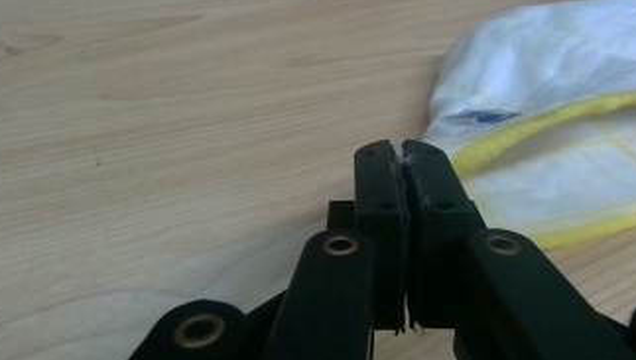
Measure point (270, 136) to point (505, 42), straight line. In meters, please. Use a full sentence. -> Point (505, 42) lies at a distance from point (270, 136) of about 0.13 meters.
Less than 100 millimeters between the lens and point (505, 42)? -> no
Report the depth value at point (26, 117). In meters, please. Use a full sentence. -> The camera sees point (26, 117) at a depth of 0.20 meters.
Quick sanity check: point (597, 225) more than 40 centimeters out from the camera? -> no
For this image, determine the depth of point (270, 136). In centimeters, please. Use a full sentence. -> Point (270, 136) is at a depth of 20 centimeters.
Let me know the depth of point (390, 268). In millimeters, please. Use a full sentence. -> Along the camera's viewing axis, point (390, 268) is 80 millimeters out.
